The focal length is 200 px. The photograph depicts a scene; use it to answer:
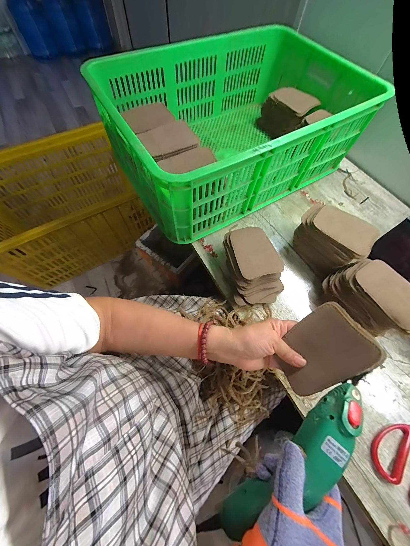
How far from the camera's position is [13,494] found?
131mm

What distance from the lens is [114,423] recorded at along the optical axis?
0.599 feet

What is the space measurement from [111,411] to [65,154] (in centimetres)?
129.8

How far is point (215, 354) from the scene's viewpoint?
0.297 meters

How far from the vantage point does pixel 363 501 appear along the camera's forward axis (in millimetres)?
309

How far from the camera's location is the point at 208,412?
1.288ft

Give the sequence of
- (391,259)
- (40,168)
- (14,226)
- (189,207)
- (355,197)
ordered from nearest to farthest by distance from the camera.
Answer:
(189,207) → (391,259) → (355,197) → (40,168) → (14,226)

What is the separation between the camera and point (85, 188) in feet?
4.061

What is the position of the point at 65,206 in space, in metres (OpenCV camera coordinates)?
(-0.843, -0.399, 1.223)

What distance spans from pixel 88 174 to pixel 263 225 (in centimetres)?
111.8

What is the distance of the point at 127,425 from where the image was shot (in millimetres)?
197

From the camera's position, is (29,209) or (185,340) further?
(29,209)

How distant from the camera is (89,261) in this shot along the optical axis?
3.266 feet

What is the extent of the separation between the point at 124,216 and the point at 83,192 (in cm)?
57.1

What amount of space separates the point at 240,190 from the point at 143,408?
429 mm

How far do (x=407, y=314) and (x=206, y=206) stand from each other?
0.410 meters

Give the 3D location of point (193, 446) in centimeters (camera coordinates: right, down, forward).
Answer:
(-2.0, 30.7, 35.9)

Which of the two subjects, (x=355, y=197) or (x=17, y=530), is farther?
(x=355, y=197)

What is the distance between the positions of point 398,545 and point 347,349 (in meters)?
0.311

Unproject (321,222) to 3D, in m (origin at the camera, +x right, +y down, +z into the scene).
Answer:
(0.245, -0.106, 0.426)

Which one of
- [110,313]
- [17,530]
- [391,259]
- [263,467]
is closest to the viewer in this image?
[17,530]

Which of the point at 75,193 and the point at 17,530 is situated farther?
the point at 75,193

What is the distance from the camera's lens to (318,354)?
0.913 ft
